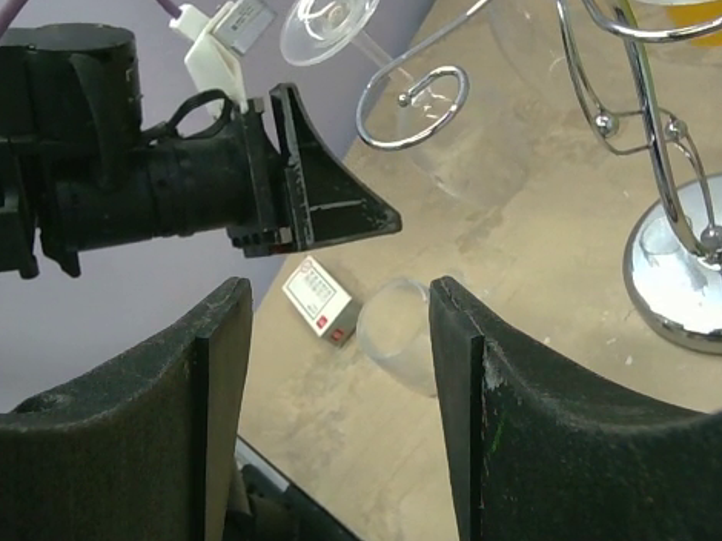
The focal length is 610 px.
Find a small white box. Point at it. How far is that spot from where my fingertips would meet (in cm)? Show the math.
Where the fingertips would meet: at (340, 290), depth ≈ 15.0 cm
Small white box: at (312, 291), depth ≈ 70.1 cm
Forward = object depth − fingertip depth = 70.1 − 15.0 = 55.1 cm
Right of the fingertips ≈ -3.7 cm
Down from the fingertips ≈ 5.9 cm
Distance = √(forward² + right² + down²) = √(55.1² + (-3.7)² + 5.9²) = 55.5 cm
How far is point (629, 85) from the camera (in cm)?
60.2
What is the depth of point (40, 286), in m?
0.689
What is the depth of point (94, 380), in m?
0.086
